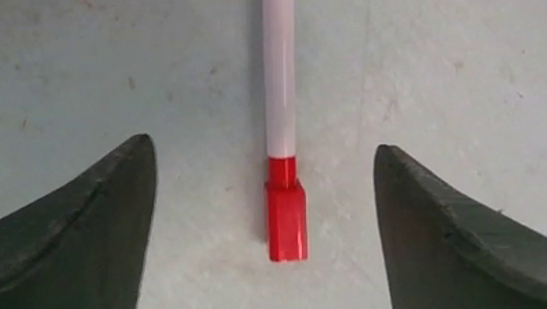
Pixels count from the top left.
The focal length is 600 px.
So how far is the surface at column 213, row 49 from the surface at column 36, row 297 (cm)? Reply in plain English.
The straight-line distance between the surface at column 213, row 49 and the surface at column 36, row 297 is 12.1 cm.
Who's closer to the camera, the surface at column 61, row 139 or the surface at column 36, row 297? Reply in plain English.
Checking the surface at column 61, row 139 against the surface at column 36, row 297, the one with less depth is the surface at column 36, row 297.
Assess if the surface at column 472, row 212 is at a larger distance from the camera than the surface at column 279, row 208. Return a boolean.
False
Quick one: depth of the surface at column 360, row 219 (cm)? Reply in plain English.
The camera is separated from the surface at column 360, row 219 by 20.8 cm.
